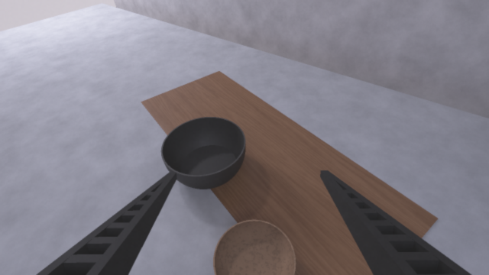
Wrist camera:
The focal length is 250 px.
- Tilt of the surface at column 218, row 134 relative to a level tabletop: 68 degrees
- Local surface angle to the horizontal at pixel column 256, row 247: 0 degrees
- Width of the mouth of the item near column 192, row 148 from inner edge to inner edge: 13 centimeters
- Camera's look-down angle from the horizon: 43 degrees
